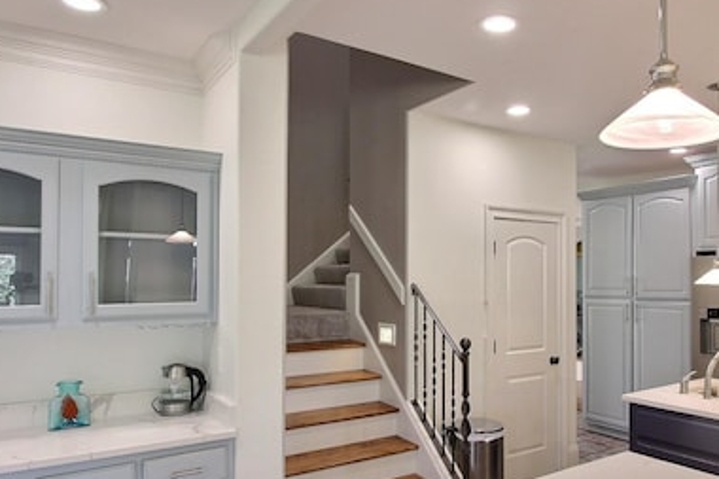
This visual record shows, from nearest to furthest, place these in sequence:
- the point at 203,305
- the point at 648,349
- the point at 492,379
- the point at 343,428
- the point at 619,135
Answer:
the point at 619,135, the point at 203,305, the point at 343,428, the point at 492,379, the point at 648,349

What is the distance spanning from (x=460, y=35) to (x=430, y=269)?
5.40ft

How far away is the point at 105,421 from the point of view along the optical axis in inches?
109

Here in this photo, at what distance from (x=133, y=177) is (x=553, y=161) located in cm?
320

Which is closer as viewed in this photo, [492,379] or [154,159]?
[154,159]

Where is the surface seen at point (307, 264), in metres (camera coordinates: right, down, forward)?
(-0.46, 0.24, 5.42)

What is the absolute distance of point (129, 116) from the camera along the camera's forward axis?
3.00 meters

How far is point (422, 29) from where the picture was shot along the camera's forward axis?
8.79 ft

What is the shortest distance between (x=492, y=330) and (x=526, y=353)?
1.31 ft

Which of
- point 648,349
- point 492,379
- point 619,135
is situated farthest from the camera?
point 648,349

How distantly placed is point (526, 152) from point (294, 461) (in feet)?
9.34

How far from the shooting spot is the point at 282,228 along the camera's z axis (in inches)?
107

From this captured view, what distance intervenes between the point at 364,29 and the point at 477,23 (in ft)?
1.68

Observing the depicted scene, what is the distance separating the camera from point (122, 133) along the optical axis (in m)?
2.98

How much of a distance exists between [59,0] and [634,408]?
328 centimetres

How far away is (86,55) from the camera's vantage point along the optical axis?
114 inches

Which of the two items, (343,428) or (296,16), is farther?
(343,428)

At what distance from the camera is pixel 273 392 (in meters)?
2.64

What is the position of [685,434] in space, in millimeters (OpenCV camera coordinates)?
(1648, 982, 2694)

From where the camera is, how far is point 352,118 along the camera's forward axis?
4.58 m

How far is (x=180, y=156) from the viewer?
2.75 metres

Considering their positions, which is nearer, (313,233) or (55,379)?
(55,379)

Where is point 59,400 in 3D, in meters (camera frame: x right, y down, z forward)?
(-1.33, 0.73, 2.65)
